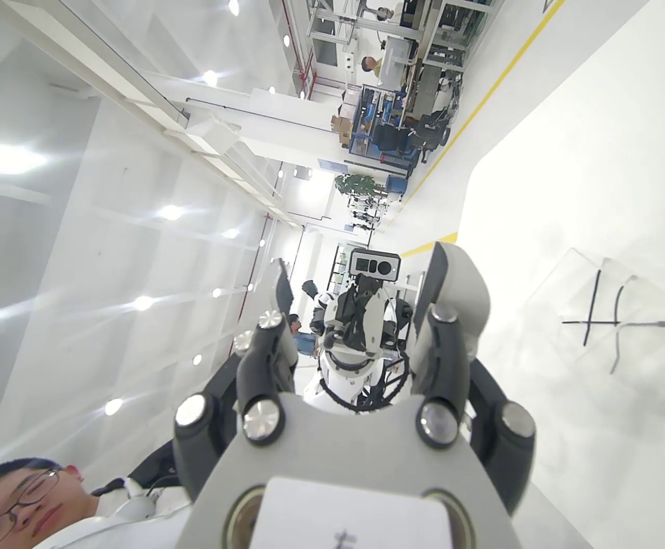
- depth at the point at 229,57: 5.03 m
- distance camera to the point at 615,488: 0.19 m
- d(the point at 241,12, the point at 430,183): 5.47 m
